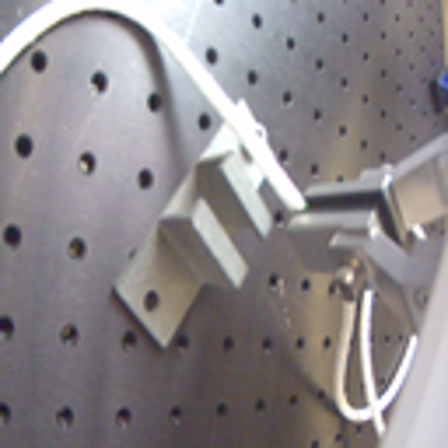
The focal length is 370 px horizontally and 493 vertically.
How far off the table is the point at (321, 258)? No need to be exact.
It's 2 in up.
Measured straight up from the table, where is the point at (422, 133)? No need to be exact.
It's 0 in up.
